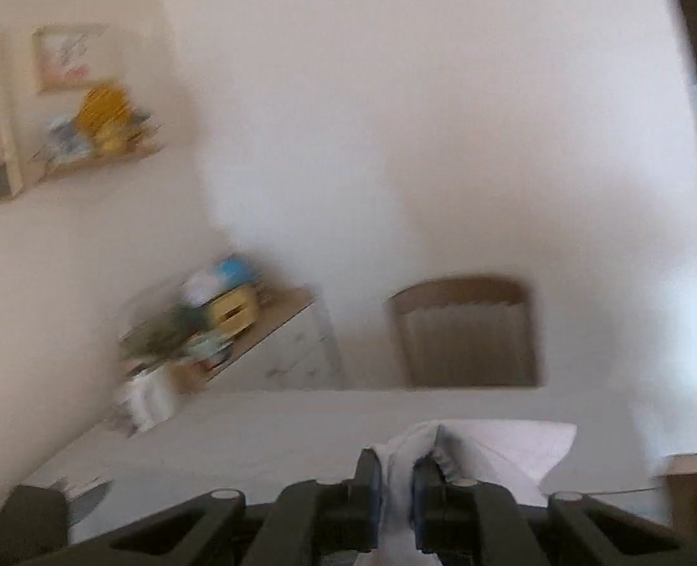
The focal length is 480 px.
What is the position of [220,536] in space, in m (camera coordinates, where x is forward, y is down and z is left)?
(0.072, 0.042, 0.023)

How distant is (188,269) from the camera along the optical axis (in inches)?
59.28

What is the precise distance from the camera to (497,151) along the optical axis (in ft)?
4.049

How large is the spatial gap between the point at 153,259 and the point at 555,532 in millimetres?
1463

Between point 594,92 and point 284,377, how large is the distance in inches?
46.14

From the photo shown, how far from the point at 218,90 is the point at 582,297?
1333 millimetres

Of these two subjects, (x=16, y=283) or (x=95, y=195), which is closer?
(x=16, y=283)

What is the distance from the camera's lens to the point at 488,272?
1.347 meters

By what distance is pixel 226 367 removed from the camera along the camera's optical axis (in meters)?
1.176

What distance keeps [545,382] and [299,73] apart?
48.12 inches

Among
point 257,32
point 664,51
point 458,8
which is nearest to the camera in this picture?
point 664,51

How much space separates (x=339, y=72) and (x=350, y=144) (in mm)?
226

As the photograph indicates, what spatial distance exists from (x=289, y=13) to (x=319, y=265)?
0.831 metres

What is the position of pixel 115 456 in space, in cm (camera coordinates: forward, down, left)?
(87.9, 34.3, 50.2)

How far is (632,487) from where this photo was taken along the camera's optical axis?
1.390ft

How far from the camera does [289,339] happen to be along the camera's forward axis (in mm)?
1429

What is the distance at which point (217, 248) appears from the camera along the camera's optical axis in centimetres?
163.9

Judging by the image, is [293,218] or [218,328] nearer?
[218,328]

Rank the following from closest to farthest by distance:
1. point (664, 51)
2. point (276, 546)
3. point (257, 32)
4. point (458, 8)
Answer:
point (276, 546) < point (664, 51) < point (458, 8) < point (257, 32)

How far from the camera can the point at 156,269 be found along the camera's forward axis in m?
1.392

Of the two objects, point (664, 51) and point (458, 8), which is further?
point (458, 8)

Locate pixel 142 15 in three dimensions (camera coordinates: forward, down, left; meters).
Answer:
(1.395, -0.959, 0.742)

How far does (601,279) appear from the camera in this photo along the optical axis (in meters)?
1.212
